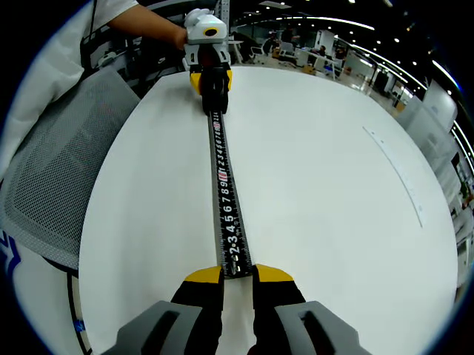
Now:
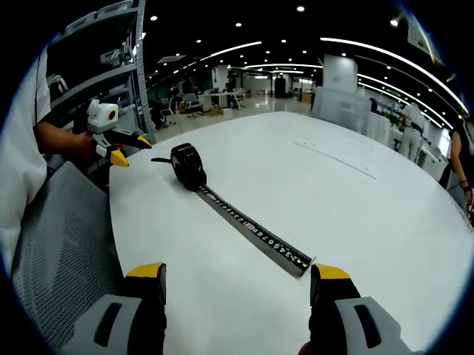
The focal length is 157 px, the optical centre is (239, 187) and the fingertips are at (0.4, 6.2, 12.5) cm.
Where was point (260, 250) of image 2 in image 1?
[213, 213]
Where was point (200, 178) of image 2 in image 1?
[220, 103]
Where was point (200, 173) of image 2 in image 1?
[222, 98]
